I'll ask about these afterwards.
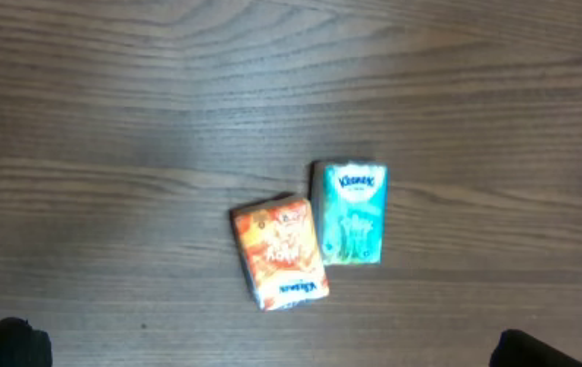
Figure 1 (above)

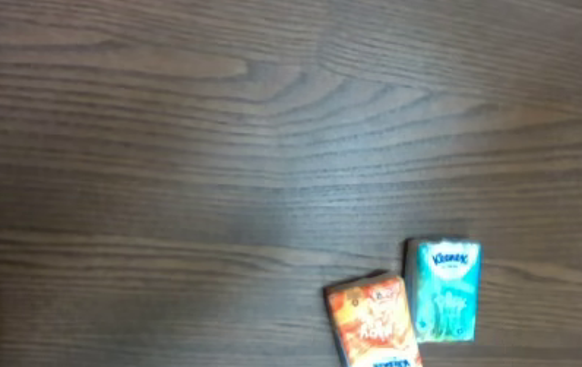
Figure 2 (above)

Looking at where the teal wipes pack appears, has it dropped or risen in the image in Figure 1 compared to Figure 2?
risen

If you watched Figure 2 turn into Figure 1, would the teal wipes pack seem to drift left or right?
left

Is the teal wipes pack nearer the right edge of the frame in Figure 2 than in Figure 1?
yes

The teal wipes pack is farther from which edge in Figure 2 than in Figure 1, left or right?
left

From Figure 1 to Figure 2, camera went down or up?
up

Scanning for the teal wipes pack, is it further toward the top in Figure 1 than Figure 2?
yes

